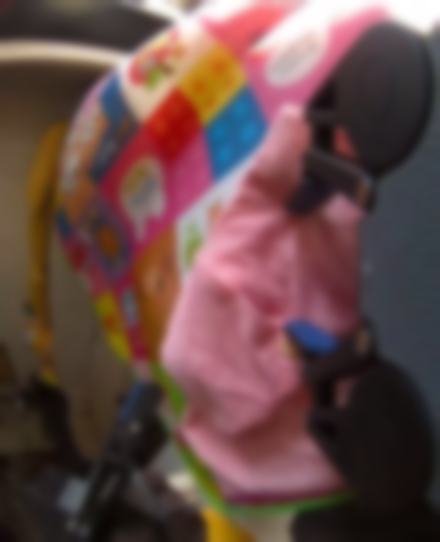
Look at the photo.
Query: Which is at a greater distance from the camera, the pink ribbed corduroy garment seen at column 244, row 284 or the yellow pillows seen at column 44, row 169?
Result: The yellow pillows
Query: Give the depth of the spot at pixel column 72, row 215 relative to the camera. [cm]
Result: 57.6 centimetres
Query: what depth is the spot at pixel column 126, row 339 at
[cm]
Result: 63.1 centimetres
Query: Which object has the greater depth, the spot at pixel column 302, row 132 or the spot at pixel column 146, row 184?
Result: The spot at pixel column 146, row 184
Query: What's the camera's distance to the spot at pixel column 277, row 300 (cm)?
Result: 14.4 centimetres
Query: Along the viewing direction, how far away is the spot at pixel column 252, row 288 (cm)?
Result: 15.0 centimetres
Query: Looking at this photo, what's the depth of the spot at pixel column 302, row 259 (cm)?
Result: 13.3 centimetres
